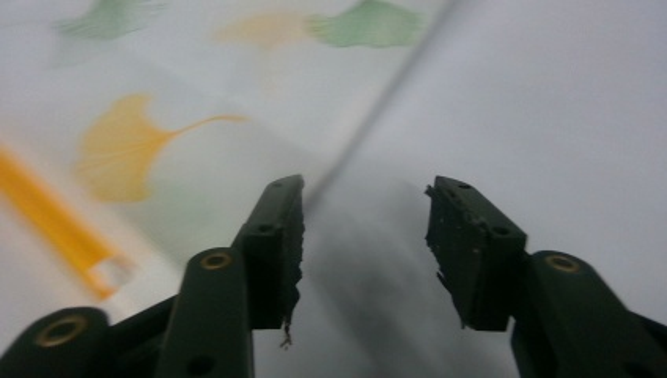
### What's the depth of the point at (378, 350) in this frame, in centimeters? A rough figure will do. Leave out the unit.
11

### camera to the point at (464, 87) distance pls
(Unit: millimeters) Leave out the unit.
158

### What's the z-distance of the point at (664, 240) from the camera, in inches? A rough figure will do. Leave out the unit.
5

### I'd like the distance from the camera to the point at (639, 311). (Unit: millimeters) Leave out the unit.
113

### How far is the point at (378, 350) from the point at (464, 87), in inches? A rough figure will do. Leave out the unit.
5

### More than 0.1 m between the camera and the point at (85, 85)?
yes

